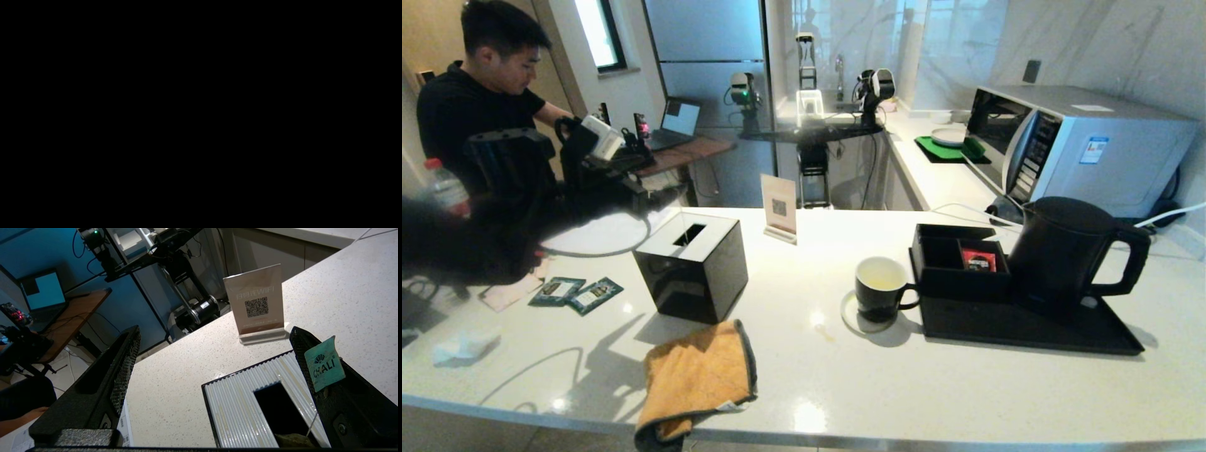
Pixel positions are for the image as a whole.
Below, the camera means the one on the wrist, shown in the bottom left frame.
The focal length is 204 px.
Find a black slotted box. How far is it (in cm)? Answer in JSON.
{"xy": [236, 408], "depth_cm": 20.3}
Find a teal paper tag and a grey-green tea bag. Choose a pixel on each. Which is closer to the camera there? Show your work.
Teal paper tag: at (324, 364), depth: about 9.1 cm
Grey-green tea bag: at (292, 440), depth: about 17.0 cm
Comparison: 9.1 < 17.0
Answer: teal paper tag
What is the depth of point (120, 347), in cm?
10.6
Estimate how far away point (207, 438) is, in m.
0.345
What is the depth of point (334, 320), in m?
0.423
